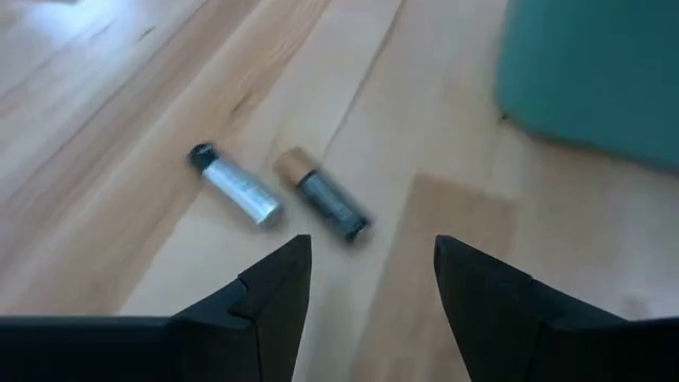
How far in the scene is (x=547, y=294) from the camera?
67mm

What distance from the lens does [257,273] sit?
7.8cm

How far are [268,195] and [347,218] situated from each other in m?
0.034

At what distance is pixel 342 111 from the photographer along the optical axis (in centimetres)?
18.1

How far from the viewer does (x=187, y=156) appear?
0.164 meters

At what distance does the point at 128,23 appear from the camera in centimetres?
21.3

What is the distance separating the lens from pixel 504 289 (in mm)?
69

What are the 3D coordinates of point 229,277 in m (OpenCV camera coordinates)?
(-0.045, 0.033, 0.136)

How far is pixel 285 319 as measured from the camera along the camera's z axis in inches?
3.03

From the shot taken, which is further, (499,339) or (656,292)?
(656,292)

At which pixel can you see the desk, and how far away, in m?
(126, 126), 0.172 m

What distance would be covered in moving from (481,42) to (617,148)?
0.100 meters

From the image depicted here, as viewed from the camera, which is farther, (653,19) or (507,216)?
(507,216)

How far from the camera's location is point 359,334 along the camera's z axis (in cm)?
12.7

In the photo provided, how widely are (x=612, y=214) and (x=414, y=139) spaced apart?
0.314ft

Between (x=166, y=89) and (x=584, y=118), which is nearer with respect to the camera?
(x=584, y=118)

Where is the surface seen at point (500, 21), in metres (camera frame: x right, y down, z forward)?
(0.103, -0.113, 0.223)
